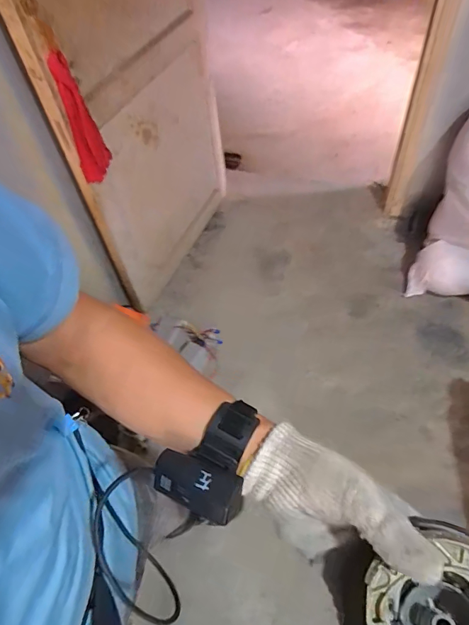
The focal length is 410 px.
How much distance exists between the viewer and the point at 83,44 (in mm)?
1035

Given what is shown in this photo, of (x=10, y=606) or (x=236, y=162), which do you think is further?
(x=236, y=162)

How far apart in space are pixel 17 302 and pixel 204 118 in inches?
58.51

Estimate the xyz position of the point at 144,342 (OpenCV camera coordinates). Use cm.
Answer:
(-8.1, 2.7, 36.8)

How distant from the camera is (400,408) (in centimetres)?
130.3

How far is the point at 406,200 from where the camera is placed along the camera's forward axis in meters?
2.031

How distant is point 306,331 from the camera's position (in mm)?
1564

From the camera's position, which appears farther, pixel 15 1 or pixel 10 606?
pixel 15 1

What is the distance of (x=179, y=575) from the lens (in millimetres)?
1189

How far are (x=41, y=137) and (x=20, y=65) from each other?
15.0 cm

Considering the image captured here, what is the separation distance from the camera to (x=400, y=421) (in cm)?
128.1

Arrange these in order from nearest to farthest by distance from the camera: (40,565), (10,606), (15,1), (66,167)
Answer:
(10,606) → (40,565) → (15,1) → (66,167)

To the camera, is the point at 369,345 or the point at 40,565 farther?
the point at 369,345

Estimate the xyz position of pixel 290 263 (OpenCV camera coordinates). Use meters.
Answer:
(0.242, -0.211, 1.794)

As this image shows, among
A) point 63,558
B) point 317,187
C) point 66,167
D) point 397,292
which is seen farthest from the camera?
point 317,187

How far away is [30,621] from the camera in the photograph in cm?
28.0

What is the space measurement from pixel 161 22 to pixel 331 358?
47.43 inches

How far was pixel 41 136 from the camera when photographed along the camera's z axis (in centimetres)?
98.6

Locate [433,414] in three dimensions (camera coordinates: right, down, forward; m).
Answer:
(0.629, 0.322, 1.304)

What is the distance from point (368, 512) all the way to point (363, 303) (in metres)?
1.426

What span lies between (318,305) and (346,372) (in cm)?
33.4

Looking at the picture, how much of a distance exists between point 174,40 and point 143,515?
4.364 ft

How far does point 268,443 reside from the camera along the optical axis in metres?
0.331
